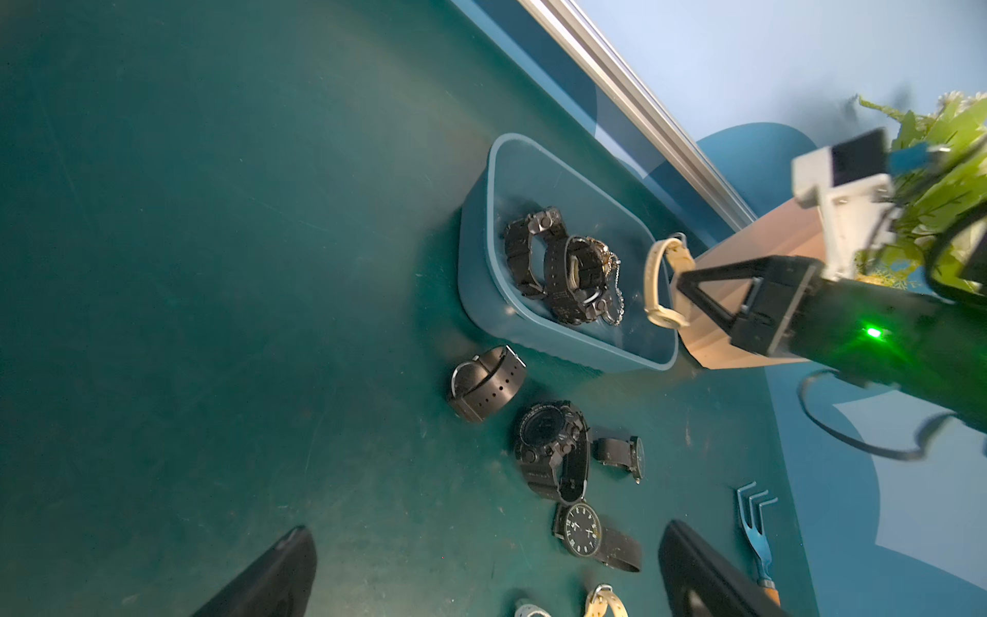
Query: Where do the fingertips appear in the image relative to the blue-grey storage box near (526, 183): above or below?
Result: below
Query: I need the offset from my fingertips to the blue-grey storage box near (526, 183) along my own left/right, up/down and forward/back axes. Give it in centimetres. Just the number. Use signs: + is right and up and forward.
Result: [+3.5, +5.1, +28.0]
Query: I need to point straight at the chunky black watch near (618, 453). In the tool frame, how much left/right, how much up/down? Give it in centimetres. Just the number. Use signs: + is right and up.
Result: [+12.0, -15.7]
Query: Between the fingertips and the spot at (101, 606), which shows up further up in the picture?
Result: the fingertips
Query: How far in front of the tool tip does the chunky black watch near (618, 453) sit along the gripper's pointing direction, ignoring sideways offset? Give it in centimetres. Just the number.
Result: 17.1
